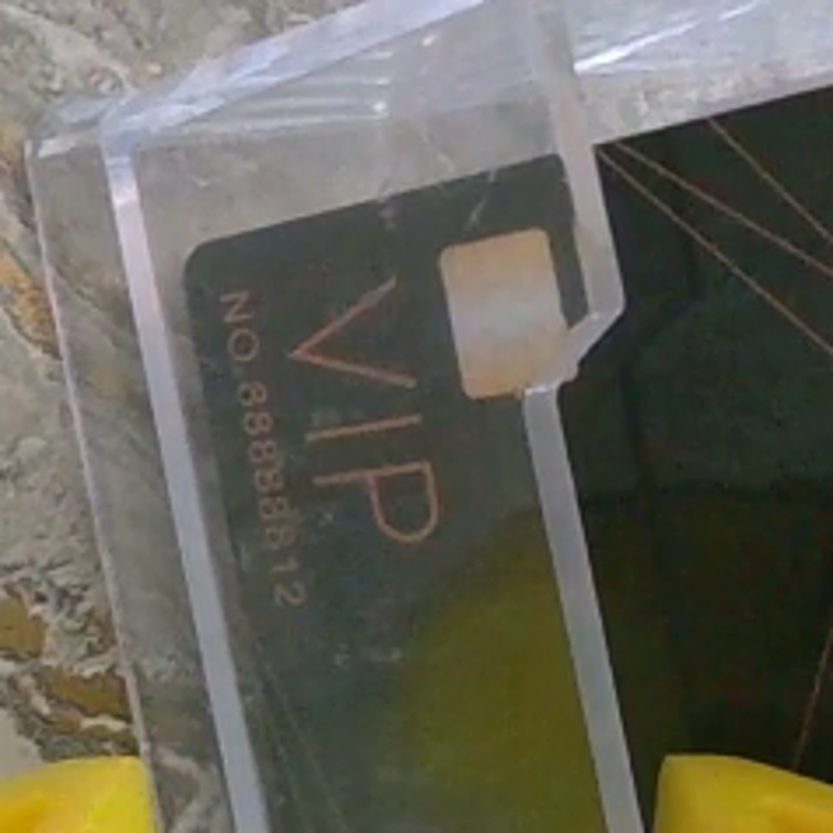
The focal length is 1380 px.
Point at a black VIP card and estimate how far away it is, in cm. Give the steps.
Pixel: (757, 421)
Endpoints: (697, 124), (828, 780)
Apparent size = √((828 − 697)² + (780 − 124)²) = 669 px
Actual size ≈ 4.0 cm
Distance = focal length × actual size / apparent size = 1380 × 4.0 / 669 = 8.3 cm
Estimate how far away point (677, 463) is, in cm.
8.4
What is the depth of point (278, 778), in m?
0.11
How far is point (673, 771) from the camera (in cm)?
8.6
